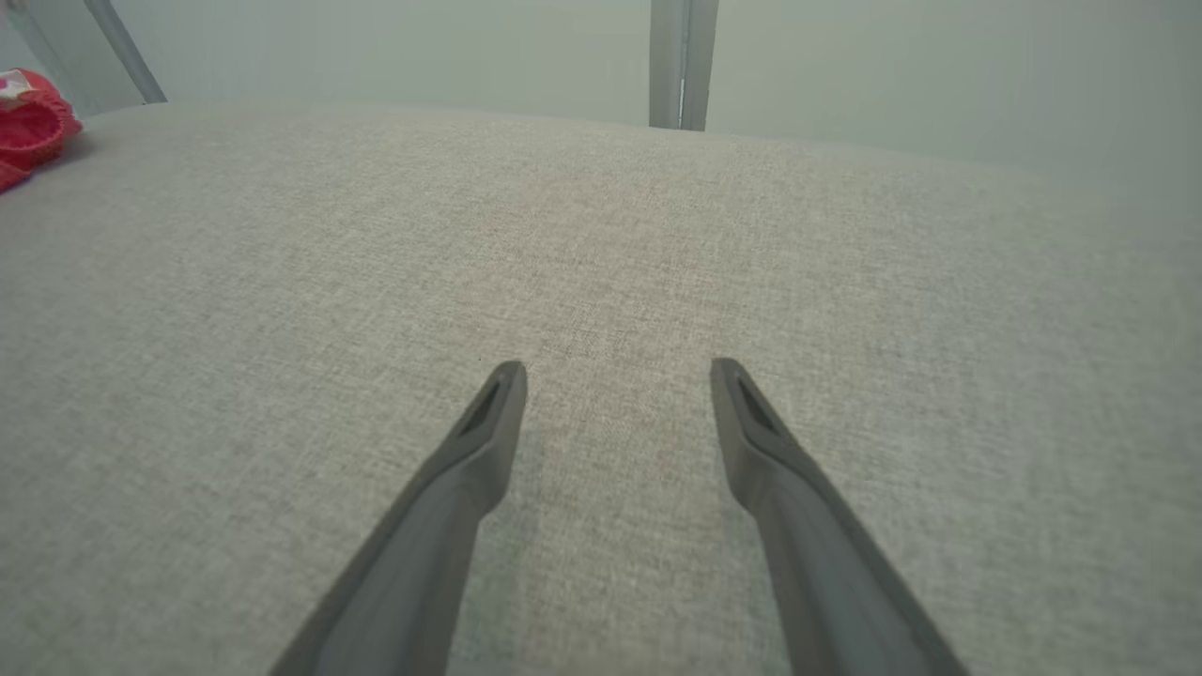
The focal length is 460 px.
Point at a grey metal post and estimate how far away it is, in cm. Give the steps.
Pixel: (682, 60)
Endpoints: (649, 63), (711, 65)
Apparent size = √((711 - 649)² + (65 - 63)²) = 62 px
True size ≈ 6.5 cm
Depth = focal length × true size / apparent size = 460 × 6.5 / 62 = 48.2 cm
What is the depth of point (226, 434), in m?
0.124
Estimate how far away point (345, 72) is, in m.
0.599
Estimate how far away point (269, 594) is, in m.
0.092
